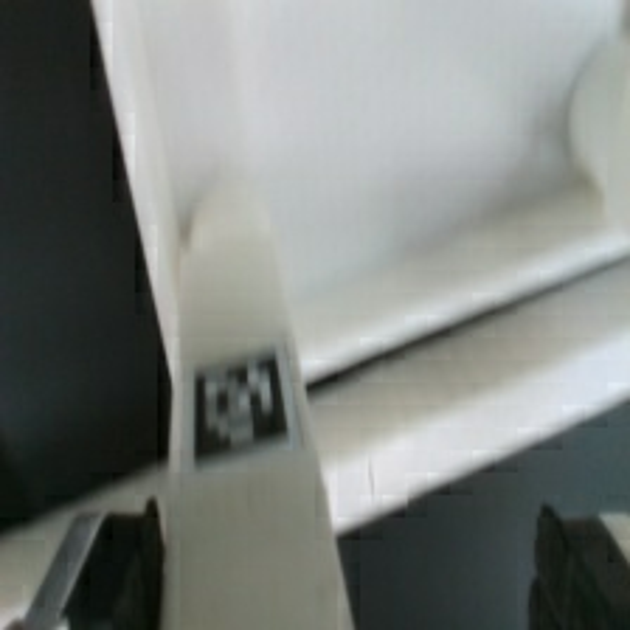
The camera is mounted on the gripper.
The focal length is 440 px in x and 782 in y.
farther from camera (point (102, 195) vs point (119, 426)) = point (119, 426)
point (451, 40) camera range = 175 mm
depth reading for point (549, 257) = 208 mm
